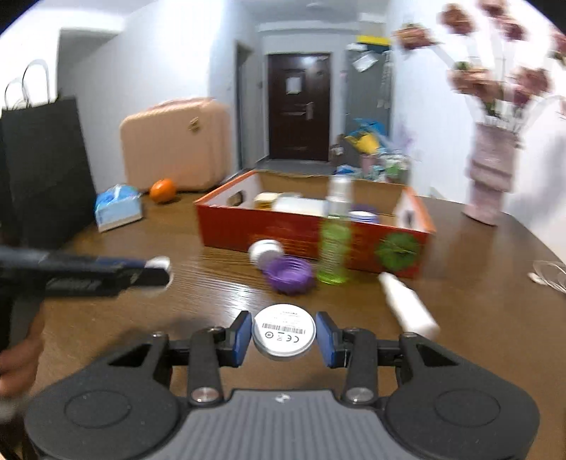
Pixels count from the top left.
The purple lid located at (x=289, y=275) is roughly 5.8 cm across.
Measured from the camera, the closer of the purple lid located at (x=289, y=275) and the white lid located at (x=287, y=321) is the white lid.
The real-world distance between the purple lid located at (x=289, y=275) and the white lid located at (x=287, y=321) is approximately 15.8 cm.
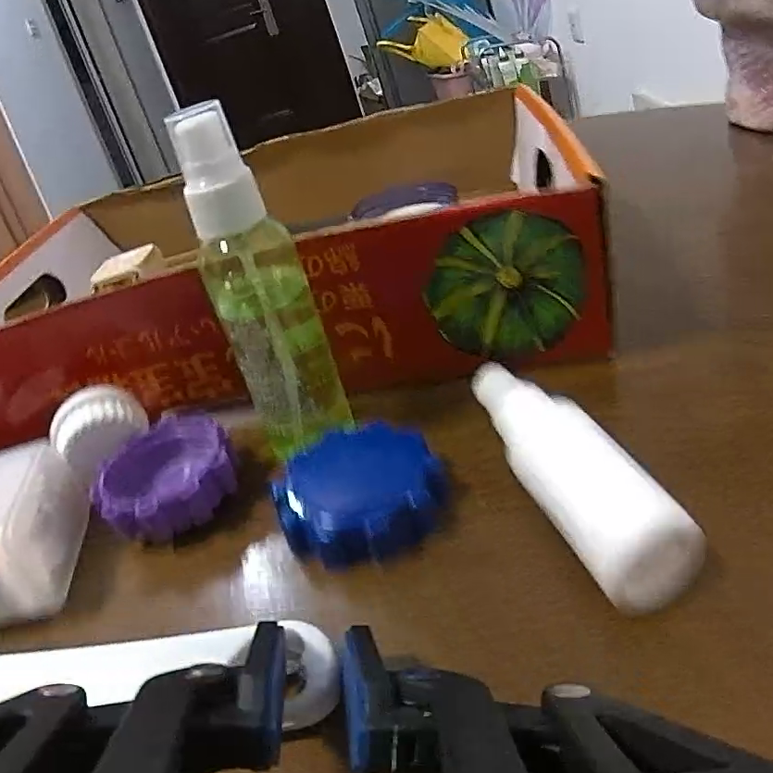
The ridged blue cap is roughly 5.3 cm across.
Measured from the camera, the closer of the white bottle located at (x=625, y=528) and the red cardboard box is the white bottle.
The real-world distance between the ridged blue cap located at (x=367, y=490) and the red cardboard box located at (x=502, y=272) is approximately 9.4 cm.
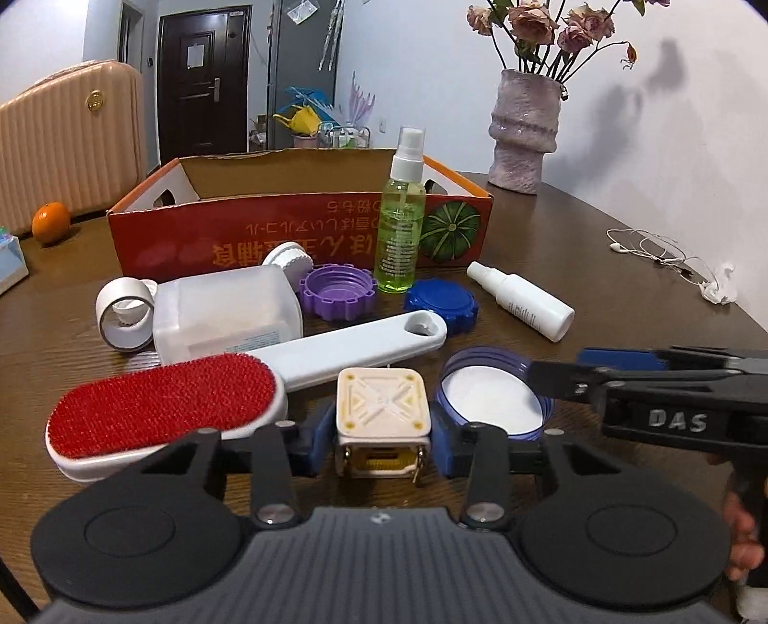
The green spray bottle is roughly 3.2 cm across.
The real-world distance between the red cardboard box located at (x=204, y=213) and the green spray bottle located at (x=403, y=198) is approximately 15.0 cm.
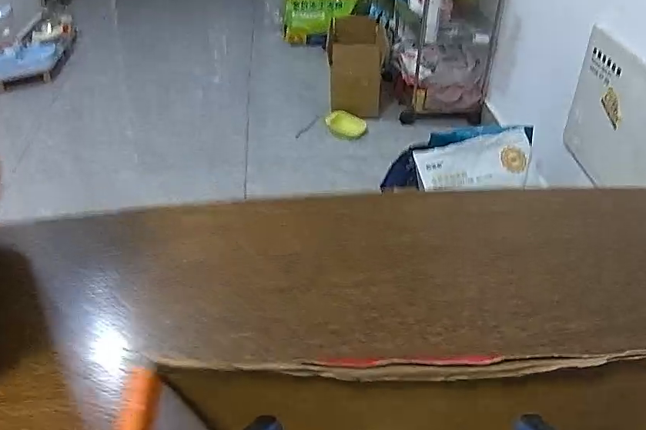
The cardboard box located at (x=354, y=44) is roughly 17.1 cm across.
